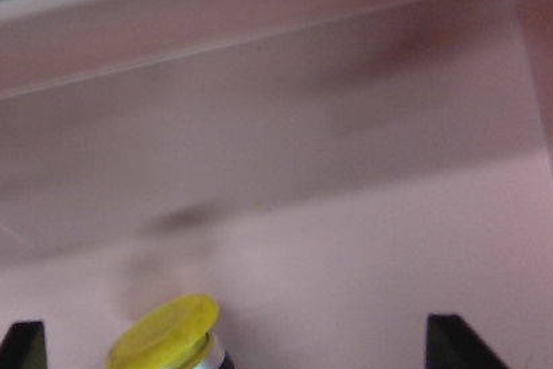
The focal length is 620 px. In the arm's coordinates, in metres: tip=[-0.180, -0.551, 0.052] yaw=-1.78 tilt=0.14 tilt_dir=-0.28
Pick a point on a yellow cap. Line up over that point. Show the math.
Yellow cap: pixel (166, 342)
Where the gripper would land: (221, 283)
Error right in the picture ≈ -0.018 m
Error up in the picture ≈ -0.009 m
Picture right, in the arm's axes = (cos(yaw), sin(yaw)) = (cos(-1.78), sin(-1.78)) = (-0.208, -0.978)
Picture up, in the arm's axes = (-sin(yaw), cos(yaw)) = (0.978, -0.208)
Move = error right × picture right + error up × picture up = -0.018 × (-0.208, -0.978) + (-0.009) × (0.978, -0.208) = (-0.005, 0.019) m
Goal = tip + move = (-0.180, -0.551) + (-0.005, 0.019) = (-0.185, -0.532) m
Length of the move = √((-0.005)² + 0.019²) = 0.01965 m
Lined up already (within 0.02 m)? 0.01965 < 0.02, so yes
